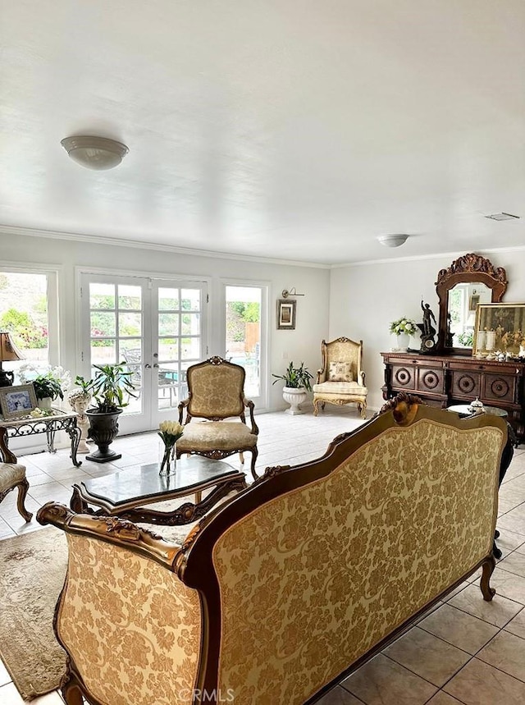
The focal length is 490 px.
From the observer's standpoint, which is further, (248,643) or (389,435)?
(389,435)

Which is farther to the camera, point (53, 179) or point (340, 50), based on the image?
point (53, 179)

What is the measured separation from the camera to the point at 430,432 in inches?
77.5

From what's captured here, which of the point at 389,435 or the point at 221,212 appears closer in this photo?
the point at 389,435

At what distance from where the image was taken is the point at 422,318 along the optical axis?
7039 millimetres

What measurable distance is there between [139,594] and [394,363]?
5976 mm

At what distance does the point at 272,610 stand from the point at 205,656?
0.23 meters

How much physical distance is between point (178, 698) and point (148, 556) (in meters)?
0.41

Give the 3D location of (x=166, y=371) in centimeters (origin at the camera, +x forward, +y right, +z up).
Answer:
(634, -124, -24)

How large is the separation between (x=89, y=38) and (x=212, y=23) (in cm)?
40

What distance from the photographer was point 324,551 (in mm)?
1552

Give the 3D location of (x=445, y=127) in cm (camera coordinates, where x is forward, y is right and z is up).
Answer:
(223, 83, 102)

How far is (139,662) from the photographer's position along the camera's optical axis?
4.57 feet

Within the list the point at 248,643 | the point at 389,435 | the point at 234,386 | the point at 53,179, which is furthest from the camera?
the point at 234,386

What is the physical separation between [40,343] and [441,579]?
15.1ft

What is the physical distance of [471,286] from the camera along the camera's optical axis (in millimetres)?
6473

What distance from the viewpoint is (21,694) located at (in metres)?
1.92

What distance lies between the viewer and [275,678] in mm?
1472

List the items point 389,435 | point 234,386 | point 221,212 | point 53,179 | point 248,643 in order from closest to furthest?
point 248,643, point 389,435, point 53,179, point 221,212, point 234,386

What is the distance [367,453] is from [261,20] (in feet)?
4.49

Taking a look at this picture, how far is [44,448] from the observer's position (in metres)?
5.28

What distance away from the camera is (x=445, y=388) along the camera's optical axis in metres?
6.34

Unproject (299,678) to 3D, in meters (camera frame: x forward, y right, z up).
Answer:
(1.56, 0.12, -1.03)
